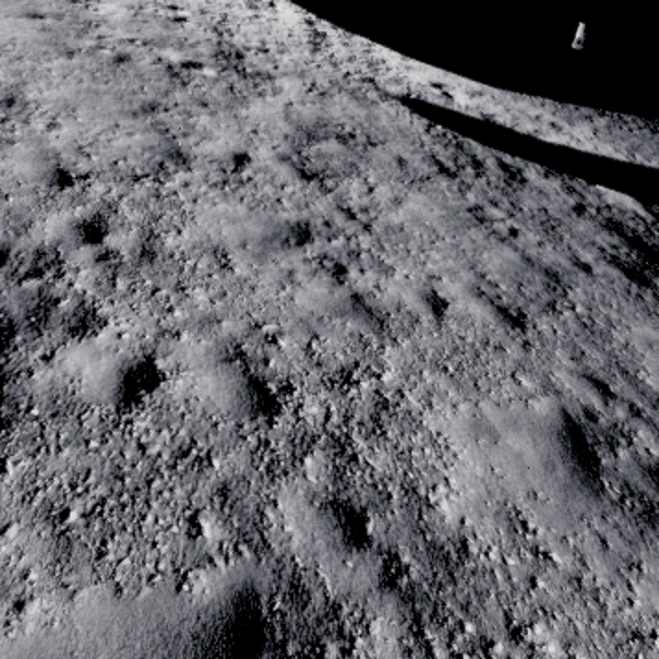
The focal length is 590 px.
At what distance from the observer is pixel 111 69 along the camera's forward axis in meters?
10.7

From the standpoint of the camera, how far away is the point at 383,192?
34.2 ft

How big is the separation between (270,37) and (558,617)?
17.4 meters

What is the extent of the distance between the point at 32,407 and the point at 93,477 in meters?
0.78

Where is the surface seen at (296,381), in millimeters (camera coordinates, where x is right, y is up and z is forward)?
(-325, -473, 5285)

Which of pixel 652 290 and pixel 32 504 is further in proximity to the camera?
pixel 652 290

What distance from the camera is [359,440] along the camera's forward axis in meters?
4.91

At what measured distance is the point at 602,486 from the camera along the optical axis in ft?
18.2

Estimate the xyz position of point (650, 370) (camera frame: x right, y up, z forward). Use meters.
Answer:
(3.81, -0.53, 7.81)

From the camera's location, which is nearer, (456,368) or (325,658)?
(325,658)

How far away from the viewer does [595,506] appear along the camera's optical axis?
17.2 ft

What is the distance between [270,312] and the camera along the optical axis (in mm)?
6100

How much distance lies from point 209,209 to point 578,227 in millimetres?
8038

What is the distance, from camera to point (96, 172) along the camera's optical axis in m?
7.36

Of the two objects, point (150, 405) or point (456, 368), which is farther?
point (456, 368)

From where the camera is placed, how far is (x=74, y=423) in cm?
404

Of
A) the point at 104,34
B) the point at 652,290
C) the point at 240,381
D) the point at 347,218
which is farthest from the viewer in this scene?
the point at 104,34

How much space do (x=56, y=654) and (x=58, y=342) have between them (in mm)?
2608

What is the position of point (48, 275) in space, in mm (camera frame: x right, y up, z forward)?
(-2682, 510, 5340)

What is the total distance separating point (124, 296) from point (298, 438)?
2241mm

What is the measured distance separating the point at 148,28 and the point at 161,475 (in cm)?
1299

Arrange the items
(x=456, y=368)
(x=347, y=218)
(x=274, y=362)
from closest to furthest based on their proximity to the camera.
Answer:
(x=274, y=362)
(x=456, y=368)
(x=347, y=218)

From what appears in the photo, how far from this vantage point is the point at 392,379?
5.83 m
